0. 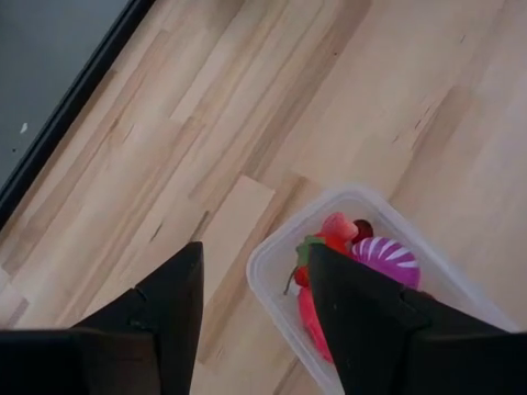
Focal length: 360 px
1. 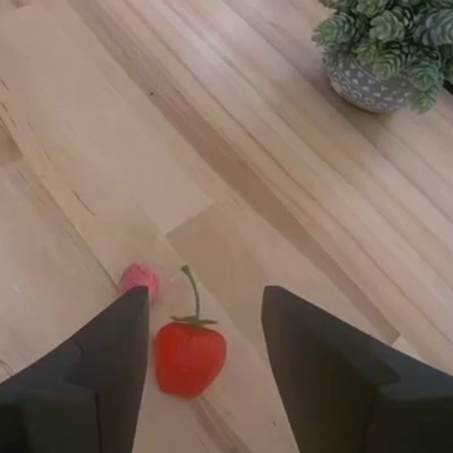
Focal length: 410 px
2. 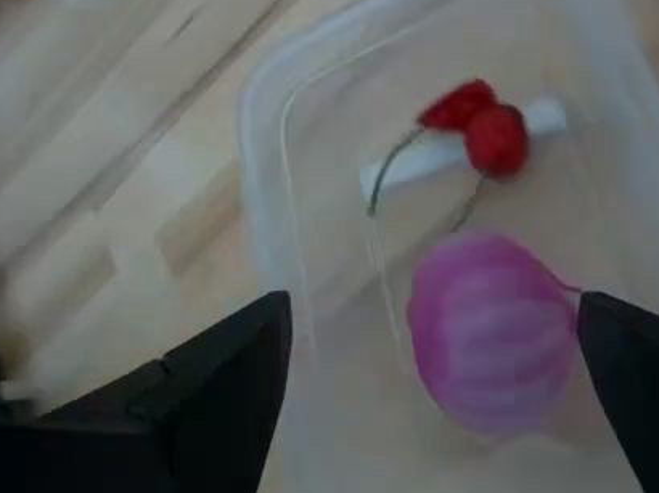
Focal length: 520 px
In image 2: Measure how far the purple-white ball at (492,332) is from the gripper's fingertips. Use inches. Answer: Around 1.2 inches to the purple-white ball at (492,332).
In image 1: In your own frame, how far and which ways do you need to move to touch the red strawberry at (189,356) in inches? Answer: Move the gripper 0.1 inches to the left, 3.4 inches down and 3.4 inches forward.
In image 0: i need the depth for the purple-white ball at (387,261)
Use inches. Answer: Roughly 10.1 inches from the viewpoint.
